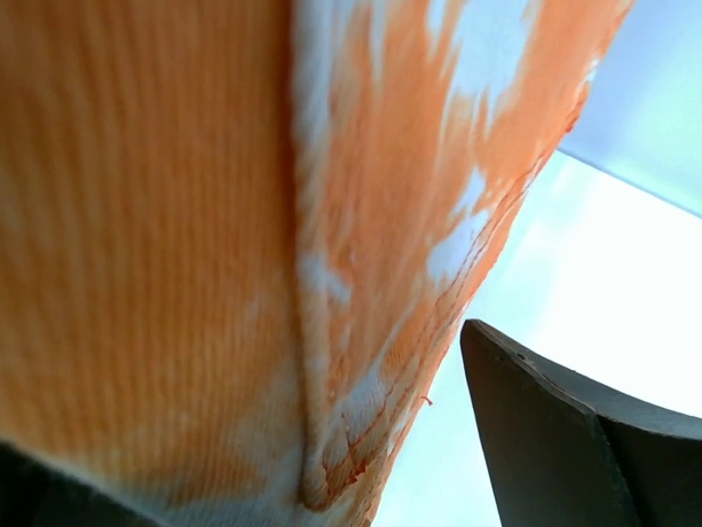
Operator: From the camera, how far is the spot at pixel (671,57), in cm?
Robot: 42.8 centimetres
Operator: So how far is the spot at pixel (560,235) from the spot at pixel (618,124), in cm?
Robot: 16.9 centimetres
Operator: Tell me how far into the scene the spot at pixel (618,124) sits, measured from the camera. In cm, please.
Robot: 49.0 centimetres
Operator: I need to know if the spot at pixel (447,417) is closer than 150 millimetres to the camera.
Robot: no
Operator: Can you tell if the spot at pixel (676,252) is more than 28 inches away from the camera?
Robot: no
